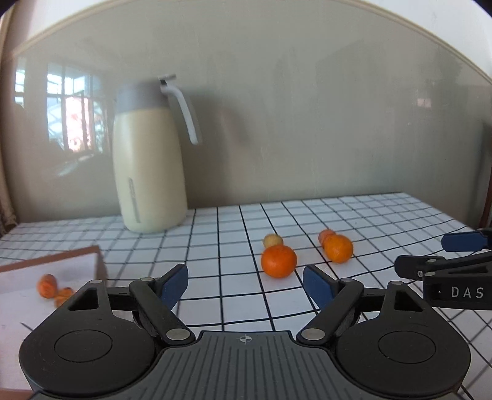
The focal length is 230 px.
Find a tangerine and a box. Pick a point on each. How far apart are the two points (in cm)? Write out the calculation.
Tangerine: pixel (279, 261), depth ≈ 25.3 cm
Box: pixel (97, 262), depth ≈ 22.8 cm
Offset across the image ≈ 21.3 cm
Depth offset = 25.3 - 22.8 = 2.5 cm
Distance = sqrt(offset across the image^2 + depth offset^2) = sqrt(21.3^2 + 2.5^2) = 21.4 cm
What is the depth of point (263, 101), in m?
0.460
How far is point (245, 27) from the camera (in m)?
0.392
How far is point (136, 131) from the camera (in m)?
0.327
